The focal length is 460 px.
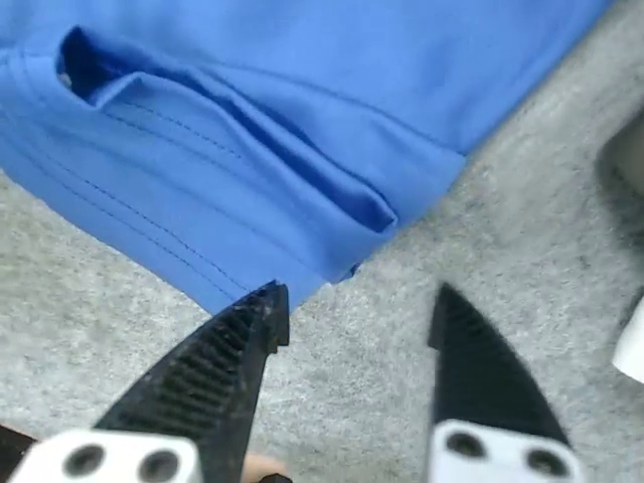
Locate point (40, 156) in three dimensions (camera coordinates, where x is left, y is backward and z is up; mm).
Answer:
(90, -150, 26)

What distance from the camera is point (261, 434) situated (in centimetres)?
21.3

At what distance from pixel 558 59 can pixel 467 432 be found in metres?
0.10

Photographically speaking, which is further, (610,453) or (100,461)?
(610,453)

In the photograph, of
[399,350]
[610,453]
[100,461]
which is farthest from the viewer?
[610,453]

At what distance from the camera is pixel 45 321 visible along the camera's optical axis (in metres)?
0.18

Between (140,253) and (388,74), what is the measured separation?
0.11 meters

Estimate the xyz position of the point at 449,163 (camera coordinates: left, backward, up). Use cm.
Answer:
(-3.9, -13.5, 2.1)

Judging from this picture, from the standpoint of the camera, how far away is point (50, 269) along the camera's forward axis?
17.2 centimetres

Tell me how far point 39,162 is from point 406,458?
7.69 inches

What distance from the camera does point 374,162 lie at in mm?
136

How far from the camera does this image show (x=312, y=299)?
17.2cm

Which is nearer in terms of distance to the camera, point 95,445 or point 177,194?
point 95,445

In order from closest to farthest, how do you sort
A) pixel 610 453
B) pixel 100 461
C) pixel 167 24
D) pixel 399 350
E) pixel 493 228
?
pixel 100 461 < pixel 167 24 < pixel 493 228 < pixel 399 350 < pixel 610 453

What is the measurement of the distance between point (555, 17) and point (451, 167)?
46mm

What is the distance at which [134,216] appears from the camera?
0.16m

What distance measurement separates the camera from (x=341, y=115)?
13.0 centimetres

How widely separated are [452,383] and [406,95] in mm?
79

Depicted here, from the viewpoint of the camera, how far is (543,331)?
0.17 meters

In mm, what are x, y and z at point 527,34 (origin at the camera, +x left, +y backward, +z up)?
(-56, -121, 53)

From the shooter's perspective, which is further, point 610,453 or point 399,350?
point 610,453

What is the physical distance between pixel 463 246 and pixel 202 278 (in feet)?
0.31

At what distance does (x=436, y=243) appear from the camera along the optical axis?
6.15 inches
